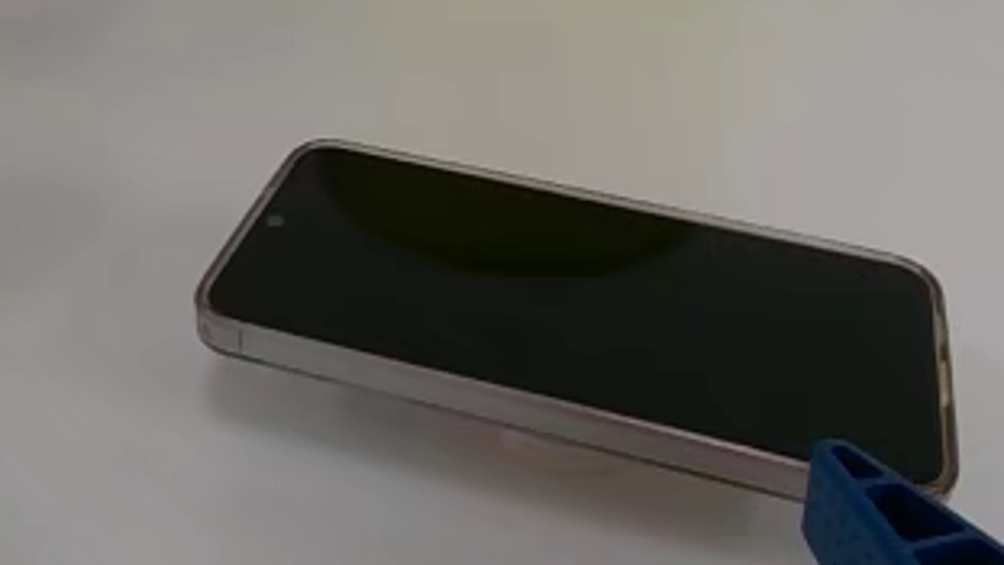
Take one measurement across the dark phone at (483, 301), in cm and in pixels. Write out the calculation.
Actual size ≈ 16.4 cm
Opposite edges: (225, 246), (954, 401)
Apparent size = sqrt((954 - 225)^2 + (401 - 246)^2) = 745 px
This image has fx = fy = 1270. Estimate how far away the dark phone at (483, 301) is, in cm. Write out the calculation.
Depth = focal length * actual size / apparent size = 1270 * 16.4 / 745 = 28.0 cm
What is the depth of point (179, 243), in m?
0.367
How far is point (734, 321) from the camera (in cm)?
28.4
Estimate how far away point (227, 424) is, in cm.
30.5
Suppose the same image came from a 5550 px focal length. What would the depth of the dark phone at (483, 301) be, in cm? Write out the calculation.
Depth = focal length * actual size / apparent size = 5550 * 16.4 / 745 = 122.2 cm
